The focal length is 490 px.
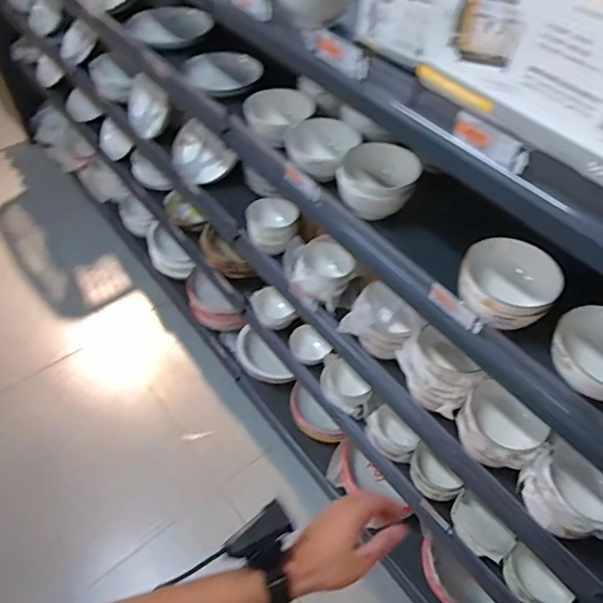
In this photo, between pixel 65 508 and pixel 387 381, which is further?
pixel 65 508

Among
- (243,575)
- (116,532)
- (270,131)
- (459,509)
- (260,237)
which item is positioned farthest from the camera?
(116,532)

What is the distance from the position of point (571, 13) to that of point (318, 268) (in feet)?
2.40

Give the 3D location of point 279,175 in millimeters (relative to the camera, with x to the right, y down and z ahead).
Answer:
(-42, -243, 955)

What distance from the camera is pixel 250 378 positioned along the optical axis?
5.644 feet

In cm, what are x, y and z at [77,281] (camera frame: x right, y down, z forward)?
(-98.7, -8.6, 217.9)

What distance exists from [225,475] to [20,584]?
0.66 meters

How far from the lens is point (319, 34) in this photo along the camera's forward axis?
26.28 inches

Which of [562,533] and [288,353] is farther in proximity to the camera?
[288,353]

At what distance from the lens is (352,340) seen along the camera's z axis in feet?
3.34

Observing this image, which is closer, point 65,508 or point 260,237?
point 260,237

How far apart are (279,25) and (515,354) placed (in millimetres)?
608

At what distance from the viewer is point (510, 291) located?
0.71m

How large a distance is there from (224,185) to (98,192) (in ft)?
3.79

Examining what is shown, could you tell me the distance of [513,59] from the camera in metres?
0.47

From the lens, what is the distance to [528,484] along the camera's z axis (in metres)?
0.78

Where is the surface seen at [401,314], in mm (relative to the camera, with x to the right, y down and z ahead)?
(198, 25, 976)

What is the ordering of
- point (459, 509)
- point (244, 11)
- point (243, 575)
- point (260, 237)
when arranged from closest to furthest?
1. point (243, 575)
2. point (244, 11)
3. point (459, 509)
4. point (260, 237)

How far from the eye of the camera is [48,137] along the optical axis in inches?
98.73

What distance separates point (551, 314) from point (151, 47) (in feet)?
3.47

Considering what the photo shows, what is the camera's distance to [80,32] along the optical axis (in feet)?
6.10

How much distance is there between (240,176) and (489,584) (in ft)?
3.81

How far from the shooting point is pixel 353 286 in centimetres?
108.3
